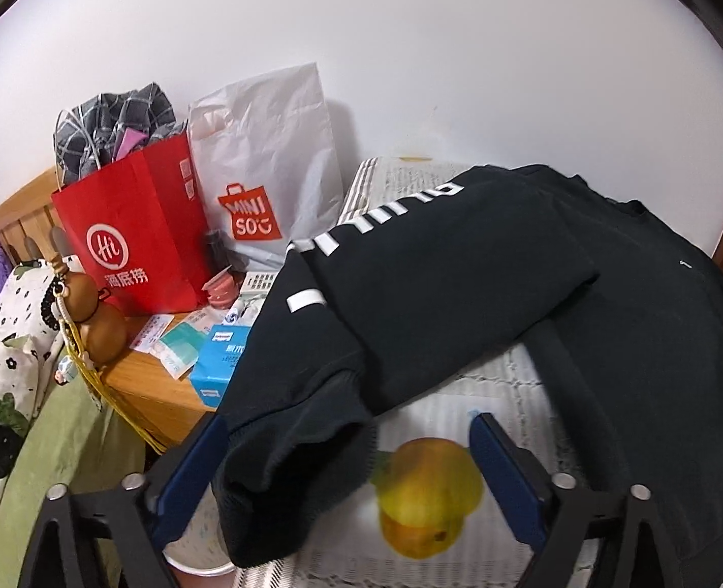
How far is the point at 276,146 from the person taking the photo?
1.329 feet

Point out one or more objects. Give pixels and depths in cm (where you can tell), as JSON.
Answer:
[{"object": "white shopping bag", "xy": [262, 179], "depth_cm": 42.0}, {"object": "red paper bag", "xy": [135, 240], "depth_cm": 38.8}, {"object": "cuff", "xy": [297, 464]}, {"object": "wooden cabinet", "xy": [160, 392], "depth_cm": 36.5}, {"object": "blue tissue pack", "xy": [221, 362], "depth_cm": 32.0}]

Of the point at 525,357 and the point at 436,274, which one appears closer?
the point at 525,357

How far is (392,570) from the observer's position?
9.2 cm

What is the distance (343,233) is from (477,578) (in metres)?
0.28

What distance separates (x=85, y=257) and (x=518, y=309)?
614 mm

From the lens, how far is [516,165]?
1.609 ft

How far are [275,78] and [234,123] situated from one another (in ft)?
0.29

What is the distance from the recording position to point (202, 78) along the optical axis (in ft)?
1.43

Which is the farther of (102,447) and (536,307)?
(102,447)

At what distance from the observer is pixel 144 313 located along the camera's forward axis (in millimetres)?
475

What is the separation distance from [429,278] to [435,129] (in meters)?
0.38

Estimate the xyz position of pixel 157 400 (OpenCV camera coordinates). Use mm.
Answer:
(-293, 144, 363)

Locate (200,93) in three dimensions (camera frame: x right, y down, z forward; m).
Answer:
(-0.298, -0.395, 0.457)

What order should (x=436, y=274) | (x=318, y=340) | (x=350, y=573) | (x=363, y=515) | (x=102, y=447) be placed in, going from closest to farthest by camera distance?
(x=350, y=573) < (x=363, y=515) < (x=318, y=340) < (x=436, y=274) < (x=102, y=447)

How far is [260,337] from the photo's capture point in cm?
18.3

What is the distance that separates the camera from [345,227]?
298mm

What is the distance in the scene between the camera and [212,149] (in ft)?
1.27
